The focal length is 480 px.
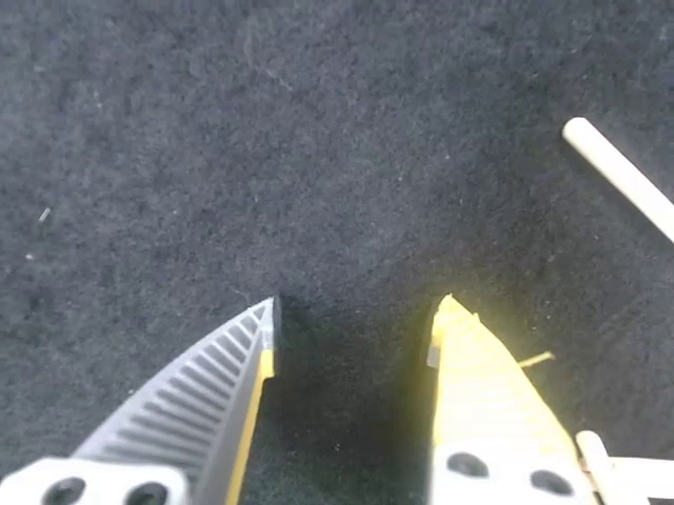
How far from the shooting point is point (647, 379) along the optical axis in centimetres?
13.6

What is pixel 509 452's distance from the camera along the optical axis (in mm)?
75

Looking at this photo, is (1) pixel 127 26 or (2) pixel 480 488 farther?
(1) pixel 127 26

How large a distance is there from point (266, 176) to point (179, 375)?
0.052 metres

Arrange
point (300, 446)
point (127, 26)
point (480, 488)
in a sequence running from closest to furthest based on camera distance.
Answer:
point (480, 488), point (127, 26), point (300, 446)

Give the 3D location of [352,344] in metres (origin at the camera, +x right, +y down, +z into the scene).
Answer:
(0.007, 0.027, 0.130)

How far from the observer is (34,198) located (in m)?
0.118

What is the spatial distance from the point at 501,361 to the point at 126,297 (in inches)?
3.60

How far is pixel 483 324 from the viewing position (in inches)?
5.10

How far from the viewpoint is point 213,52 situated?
0.114 meters

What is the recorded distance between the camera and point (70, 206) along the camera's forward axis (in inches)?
4.68

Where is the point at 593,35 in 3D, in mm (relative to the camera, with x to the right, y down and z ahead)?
(67, -53, 119)

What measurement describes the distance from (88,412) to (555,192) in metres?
0.137

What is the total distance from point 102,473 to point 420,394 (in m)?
0.088

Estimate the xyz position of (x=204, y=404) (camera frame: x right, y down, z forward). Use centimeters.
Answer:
(-2.2, 2.9, 8.9)

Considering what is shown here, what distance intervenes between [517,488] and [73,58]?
0.409ft

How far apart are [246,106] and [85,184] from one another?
0.044 metres

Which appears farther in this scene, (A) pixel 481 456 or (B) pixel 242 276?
(B) pixel 242 276

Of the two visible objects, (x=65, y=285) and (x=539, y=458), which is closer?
(x=539, y=458)

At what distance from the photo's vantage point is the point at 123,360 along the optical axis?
0.416ft

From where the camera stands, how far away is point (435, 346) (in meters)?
0.109

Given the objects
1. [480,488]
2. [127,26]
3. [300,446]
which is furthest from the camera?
[300,446]

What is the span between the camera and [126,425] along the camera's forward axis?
0.082 m
